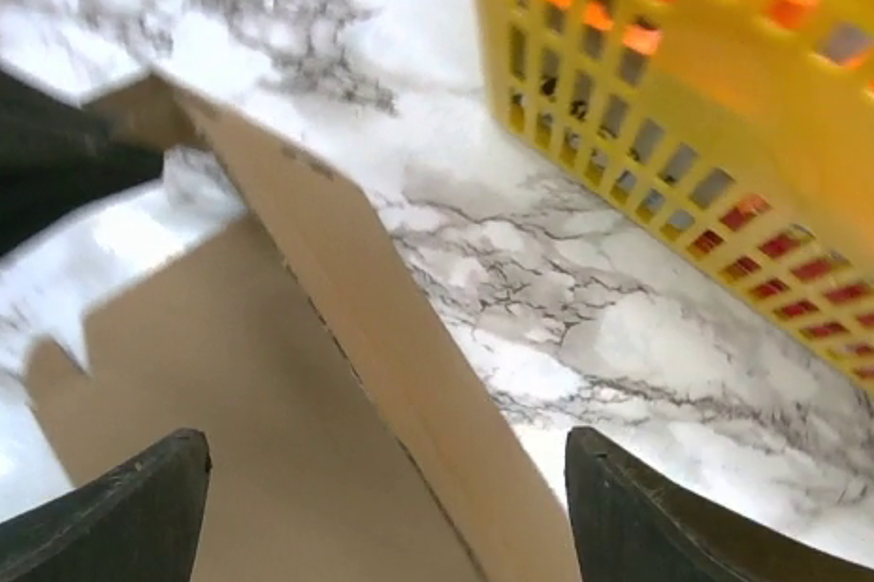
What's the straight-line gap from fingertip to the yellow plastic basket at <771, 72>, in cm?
It's 13.9 cm.

